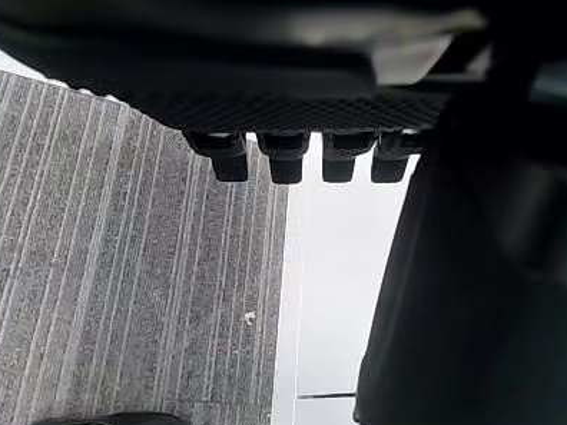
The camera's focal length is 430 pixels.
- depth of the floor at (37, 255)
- 23.0 inches.
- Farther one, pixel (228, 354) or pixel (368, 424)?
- Pixel (228, 354).
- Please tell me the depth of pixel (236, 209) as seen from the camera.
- 27.5 inches.
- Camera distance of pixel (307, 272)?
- 22.8 inches.
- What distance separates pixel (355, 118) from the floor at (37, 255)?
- 24.5 inches.
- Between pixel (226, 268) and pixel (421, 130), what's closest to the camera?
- Pixel (421, 130).
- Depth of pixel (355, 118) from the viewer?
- 2.6 inches.
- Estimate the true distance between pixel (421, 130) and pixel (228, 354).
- 23.2 inches.
